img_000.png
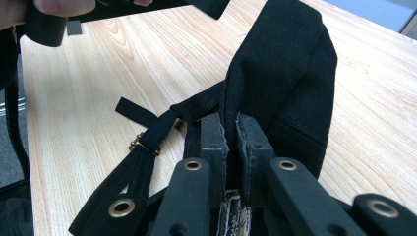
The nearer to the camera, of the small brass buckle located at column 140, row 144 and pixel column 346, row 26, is the small brass buckle located at column 140, row 144.
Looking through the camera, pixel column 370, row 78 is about 29.6 centimetres away.
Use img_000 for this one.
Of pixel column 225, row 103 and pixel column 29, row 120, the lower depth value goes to pixel column 225, row 103.
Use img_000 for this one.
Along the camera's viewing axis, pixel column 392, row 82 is 29.3 centimetres out.
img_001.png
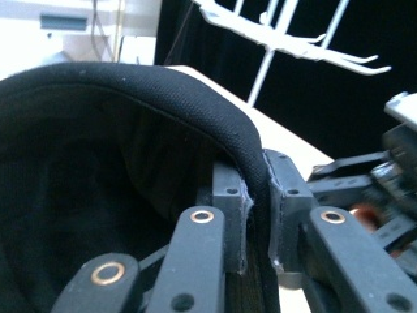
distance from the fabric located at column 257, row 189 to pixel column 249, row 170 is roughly 0.7 centimetres
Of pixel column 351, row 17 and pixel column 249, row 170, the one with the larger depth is pixel column 351, row 17.
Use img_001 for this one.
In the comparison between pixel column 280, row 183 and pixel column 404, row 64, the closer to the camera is pixel column 280, row 183.
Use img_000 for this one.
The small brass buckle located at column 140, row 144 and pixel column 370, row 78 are 31.6 centimetres apart.
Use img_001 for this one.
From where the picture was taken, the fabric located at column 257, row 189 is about 9.2 centimetres away.
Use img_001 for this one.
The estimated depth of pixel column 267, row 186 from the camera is 9.3 centimetres.
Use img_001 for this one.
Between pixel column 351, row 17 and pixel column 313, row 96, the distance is 32.5 centimetres.
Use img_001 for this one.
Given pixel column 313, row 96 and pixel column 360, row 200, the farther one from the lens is pixel column 313, row 96.
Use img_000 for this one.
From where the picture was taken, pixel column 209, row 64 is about 29.4 centimetres away.
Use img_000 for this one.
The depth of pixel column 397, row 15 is 106.3 centimetres.
